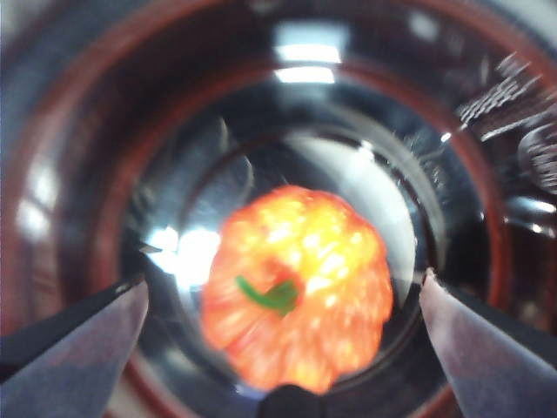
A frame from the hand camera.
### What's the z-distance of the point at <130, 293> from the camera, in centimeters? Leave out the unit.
10.1

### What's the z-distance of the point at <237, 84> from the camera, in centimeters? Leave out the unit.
18.5

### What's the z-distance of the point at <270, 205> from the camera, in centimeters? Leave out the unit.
14.5

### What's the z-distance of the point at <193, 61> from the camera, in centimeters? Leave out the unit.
16.4

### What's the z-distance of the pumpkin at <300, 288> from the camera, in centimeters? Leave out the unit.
13.8

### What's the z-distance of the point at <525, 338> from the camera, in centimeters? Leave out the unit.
7.8

